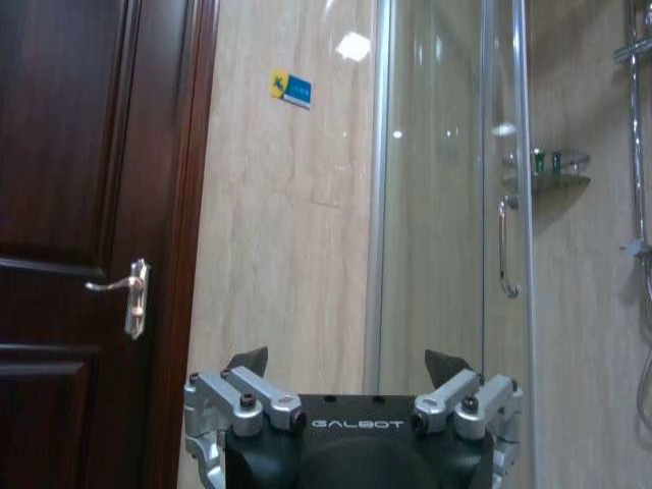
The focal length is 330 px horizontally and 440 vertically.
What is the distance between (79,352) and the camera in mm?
785

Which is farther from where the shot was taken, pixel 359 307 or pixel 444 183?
pixel 359 307

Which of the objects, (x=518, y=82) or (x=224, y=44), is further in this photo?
(x=224, y=44)

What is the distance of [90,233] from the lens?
2.655ft

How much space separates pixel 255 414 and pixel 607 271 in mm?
1530

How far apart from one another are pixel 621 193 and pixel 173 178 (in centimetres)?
152.7

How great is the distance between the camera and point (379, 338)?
100.7 cm

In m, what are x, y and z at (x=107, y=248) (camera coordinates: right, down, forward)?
(-0.553, -0.001, 0.822)

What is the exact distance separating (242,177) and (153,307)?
0.340 m

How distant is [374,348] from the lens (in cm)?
100.6

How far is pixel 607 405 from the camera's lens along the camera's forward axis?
1176 mm

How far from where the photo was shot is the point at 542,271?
4.711 feet

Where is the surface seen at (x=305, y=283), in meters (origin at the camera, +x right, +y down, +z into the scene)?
(-0.069, 0.075, 0.951)

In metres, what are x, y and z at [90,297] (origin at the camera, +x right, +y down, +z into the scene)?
(-0.581, 0.090, 0.801)

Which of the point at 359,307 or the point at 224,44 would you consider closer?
the point at 224,44

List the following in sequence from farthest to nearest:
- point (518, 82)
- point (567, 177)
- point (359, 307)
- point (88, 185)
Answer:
point (567, 177)
point (359, 307)
point (88, 185)
point (518, 82)

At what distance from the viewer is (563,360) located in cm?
131.6

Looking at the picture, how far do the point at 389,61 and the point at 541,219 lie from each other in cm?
89.7

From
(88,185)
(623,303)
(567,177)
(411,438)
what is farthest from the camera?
(567,177)

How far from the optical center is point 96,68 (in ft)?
2.743

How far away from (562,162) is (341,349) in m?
1.127

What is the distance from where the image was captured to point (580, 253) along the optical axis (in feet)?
4.314

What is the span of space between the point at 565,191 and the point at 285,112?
121.1cm
